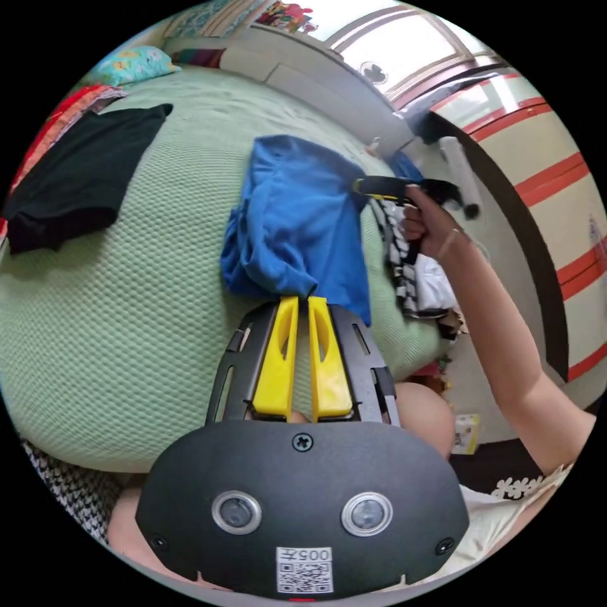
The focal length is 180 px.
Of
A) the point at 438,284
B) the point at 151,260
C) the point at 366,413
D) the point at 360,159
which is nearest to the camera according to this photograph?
the point at 366,413

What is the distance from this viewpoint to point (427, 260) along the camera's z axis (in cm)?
51.4

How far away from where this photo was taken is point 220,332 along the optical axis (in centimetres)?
18.1

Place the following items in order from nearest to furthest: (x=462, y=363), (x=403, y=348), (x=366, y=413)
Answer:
(x=366, y=413), (x=403, y=348), (x=462, y=363)

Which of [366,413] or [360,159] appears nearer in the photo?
[366,413]

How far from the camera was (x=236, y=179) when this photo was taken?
0.760 ft

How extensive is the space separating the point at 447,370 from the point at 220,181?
193.7 cm

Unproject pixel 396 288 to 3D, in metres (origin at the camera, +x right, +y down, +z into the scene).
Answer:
(0.242, -0.055, 0.437)

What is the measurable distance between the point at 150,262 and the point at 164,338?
0.086 m

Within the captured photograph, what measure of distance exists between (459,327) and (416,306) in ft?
1.161

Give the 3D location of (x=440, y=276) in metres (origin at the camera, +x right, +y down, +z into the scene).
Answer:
(0.474, -0.113, 0.517)

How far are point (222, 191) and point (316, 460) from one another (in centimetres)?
30.6

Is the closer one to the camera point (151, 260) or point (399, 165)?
point (151, 260)

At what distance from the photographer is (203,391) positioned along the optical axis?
0.505 ft

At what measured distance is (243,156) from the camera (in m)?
0.253

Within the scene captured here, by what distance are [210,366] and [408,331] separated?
44.8cm

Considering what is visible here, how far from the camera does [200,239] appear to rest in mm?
186

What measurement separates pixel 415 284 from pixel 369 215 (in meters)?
0.249

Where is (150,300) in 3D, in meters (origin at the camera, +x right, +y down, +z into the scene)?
(-0.164, -0.009, 0.144)

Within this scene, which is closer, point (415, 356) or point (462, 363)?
point (415, 356)

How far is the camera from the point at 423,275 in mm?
477

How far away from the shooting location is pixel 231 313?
7.56 inches

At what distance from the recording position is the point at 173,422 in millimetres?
125
